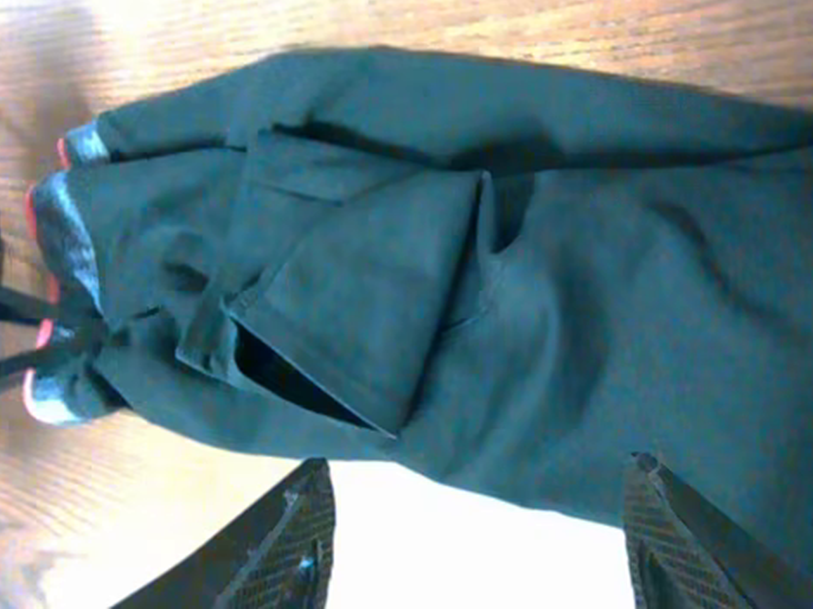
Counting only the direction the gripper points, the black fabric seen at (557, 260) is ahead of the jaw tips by 136 millimetres.
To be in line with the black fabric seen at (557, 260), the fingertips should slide 32 millimetres right.
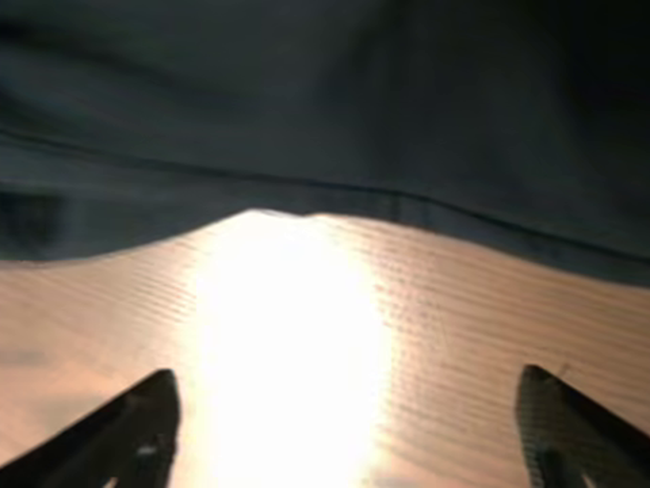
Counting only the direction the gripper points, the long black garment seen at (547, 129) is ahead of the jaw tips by 85 millimetres.
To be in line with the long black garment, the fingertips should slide 71 millimetres right.
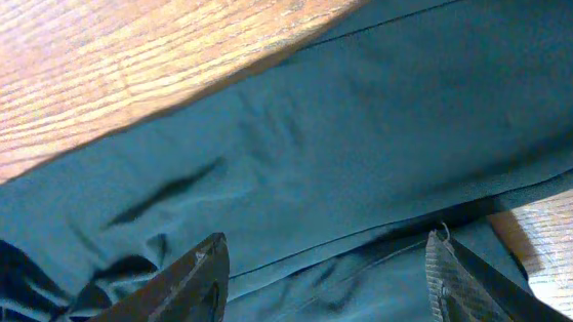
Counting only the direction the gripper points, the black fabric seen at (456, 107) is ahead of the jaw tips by 101 millimetres.
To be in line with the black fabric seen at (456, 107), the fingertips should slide 71 millimetres right.
